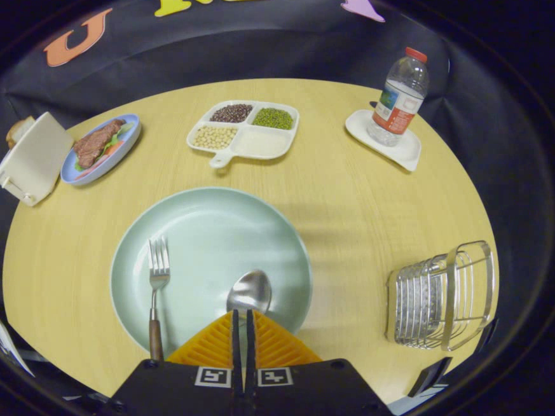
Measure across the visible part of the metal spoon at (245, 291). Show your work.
Physical span ≈ 3.9 cm
Endpoints: (229, 291), (271, 291)
Apparent span = 271 - 229 = 42 px
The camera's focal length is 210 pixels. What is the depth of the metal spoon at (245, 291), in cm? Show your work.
Depth = focal length · physical span / apparent span = 210 · 3.9 / 42 = 19.5 cm
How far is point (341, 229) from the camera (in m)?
0.219
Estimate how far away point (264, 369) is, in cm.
6.5
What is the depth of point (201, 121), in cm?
30.5
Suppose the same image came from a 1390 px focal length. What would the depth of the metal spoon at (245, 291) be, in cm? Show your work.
Depth = focal length · physical span / apparent span = 1390 · 3.9 / 42 = 129.1 cm
